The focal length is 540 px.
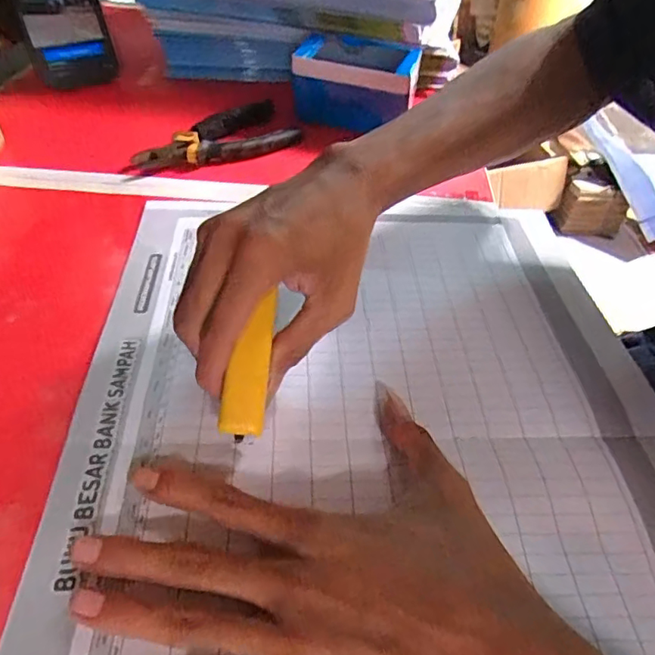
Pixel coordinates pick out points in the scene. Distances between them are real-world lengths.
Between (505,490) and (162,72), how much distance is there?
1.955ft

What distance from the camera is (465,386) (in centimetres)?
31.4

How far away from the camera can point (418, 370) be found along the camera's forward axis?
0.323 m

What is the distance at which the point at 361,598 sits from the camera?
200 mm

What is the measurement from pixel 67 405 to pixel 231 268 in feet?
0.410

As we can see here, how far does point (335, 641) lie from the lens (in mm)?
196

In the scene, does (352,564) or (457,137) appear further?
(457,137)

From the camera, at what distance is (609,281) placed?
148.6 centimetres

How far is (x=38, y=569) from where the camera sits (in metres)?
0.232

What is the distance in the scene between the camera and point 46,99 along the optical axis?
1.861 feet

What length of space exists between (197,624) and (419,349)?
194mm

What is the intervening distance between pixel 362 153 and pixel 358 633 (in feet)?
0.777

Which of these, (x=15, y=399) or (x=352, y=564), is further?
(x=15, y=399)

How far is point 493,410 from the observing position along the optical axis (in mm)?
302

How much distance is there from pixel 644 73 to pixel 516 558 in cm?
32.1

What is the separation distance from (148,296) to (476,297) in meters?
0.222

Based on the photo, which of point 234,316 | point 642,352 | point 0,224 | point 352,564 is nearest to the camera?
point 352,564

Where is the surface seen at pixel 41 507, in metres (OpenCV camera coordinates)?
(-0.135, 0.084, 0.253)

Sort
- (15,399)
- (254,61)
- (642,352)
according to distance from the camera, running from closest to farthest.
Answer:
(15,399), (642,352), (254,61)

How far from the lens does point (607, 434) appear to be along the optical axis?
295mm

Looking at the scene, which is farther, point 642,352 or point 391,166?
point 642,352

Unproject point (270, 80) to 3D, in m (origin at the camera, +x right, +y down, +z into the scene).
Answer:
(-0.066, -0.285, 0.621)

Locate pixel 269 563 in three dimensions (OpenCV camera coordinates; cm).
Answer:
(-2.4, 9.7, 22.0)
